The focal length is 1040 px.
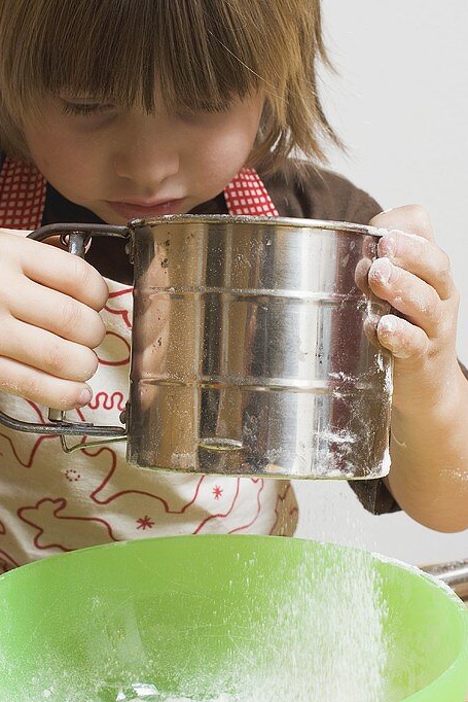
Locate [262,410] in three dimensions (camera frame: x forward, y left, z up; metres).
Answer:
(0.45, -0.01, -0.03)

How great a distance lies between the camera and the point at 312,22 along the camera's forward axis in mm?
768

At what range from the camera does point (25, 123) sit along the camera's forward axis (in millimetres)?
715

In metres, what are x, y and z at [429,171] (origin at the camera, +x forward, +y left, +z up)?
(1.68, -0.32, 0.29)

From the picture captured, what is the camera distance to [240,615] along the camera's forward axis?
0.64 m

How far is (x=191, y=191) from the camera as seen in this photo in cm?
73

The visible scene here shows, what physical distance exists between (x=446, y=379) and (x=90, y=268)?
28 centimetres

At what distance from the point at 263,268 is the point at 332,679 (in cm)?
29

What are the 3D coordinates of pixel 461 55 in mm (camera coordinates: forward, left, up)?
(1662, -363, 471)

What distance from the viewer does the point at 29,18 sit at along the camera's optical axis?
64 centimetres

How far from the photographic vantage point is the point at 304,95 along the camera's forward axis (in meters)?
0.79

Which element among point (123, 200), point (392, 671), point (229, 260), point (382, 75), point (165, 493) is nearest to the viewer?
point (229, 260)

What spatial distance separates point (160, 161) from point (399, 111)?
1.05 meters

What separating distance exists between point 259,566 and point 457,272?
1.18 metres

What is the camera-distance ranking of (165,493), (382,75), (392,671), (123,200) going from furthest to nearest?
(382,75) → (165,493) → (123,200) → (392,671)

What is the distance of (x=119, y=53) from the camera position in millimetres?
620

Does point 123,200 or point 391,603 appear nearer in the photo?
point 391,603

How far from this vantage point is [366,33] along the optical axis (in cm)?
160

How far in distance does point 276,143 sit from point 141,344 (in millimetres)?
447

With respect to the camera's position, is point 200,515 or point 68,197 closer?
point 68,197

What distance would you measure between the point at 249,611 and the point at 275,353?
247 mm

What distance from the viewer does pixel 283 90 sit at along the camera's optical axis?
2.36 ft

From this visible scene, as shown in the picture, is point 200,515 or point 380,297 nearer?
point 380,297
